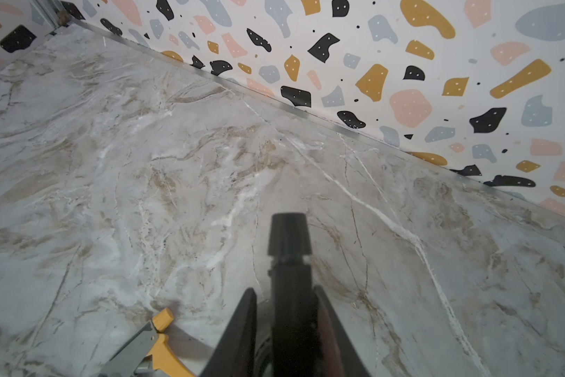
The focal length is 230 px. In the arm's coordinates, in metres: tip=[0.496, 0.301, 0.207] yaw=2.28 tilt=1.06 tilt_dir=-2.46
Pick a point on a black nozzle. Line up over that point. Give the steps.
Black nozzle: at (289, 248)
Spot straight below the gripper: (285, 300)
Offset right in the image ≈ -0.001 m
Offset up in the image ≈ 0.011 m
Image right, in the arm's axes = (cos(yaw), sin(yaw)) = (cos(2.28), sin(2.28)) = (-0.651, 0.759)
Image up, in the arm's axes = (-sin(yaw), cos(yaw)) = (-0.759, -0.651)
Move = offset right * image right + offset up * image up = -0.001 * (-0.651, 0.759) + 0.011 * (-0.759, -0.651) = (-0.008, -0.008) m
Target = tip + move = (0.496, 0.301) + (-0.008, -0.008) = (0.488, 0.293) m
Length of the move = sqrt((-0.008)^2 + (-0.008)^2) = 0.011 m
Already lined up (within 0.02 m)? 0.011 < 0.02, so yes
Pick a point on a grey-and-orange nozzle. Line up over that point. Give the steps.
Grey-and-orange nozzle: at (149, 350)
Spot straight below the gripper: (285, 300)
Offset right in the image ≈ -0.116 m
Offset up in the image ≈ -0.023 m
Image right, in the arm's axes = (cos(yaw), sin(yaw)) = (cos(2.28), sin(2.28)) = (-0.651, 0.759)
Image up, in the arm's axes = (-sin(yaw), cos(yaw)) = (-0.759, -0.651)
Move = offset right * image right + offset up * image up = -0.116 * (-0.651, 0.759) + (-0.023) * (-0.759, -0.651) = (0.093, -0.073) m
Target = tip + move = (0.496, 0.301) + (0.093, -0.073) = (0.589, 0.228) m
Length of the move = sqrt(0.093^2 + (-0.073)^2) = 0.118 m
Already lined up (within 0.02 m)? 0.118 >= 0.02, so no
